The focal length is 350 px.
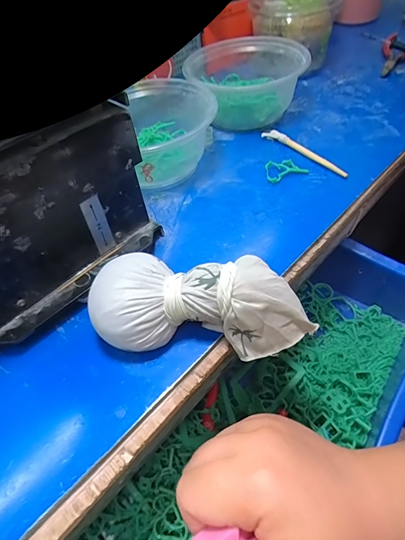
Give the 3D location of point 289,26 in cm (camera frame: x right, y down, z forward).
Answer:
(10.5, -29.3, 41.7)

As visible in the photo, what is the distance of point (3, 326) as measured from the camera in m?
0.24

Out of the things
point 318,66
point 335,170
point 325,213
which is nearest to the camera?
point 325,213

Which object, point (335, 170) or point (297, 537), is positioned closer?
point (297, 537)

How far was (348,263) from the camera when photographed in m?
0.37

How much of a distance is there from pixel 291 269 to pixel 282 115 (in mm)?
227

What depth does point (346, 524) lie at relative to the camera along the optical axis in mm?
139

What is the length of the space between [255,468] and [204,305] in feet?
0.31

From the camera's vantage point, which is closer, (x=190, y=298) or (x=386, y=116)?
(x=190, y=298)

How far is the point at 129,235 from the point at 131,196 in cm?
3.4

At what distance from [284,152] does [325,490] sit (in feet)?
1.00

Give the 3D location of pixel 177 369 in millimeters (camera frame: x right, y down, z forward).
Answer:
(-16, 65, 225)

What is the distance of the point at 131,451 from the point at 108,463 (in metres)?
0.01

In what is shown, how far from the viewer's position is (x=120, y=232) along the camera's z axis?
0.28m

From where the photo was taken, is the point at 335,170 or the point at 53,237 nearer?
the point at 53,237

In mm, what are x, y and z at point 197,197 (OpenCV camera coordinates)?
(-4, -70, 331)

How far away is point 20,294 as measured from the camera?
23.7cm

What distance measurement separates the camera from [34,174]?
0.645ft

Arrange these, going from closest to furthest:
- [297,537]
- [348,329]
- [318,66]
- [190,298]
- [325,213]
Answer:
1. [297,537]
2. [190,298]
3. [325,213]
4. [348,329]
5. [318,66]

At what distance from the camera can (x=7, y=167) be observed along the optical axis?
0.612 feet

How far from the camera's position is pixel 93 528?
27.9cm

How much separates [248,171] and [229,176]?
0.02 meters

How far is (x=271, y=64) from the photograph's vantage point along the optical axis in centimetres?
42.3
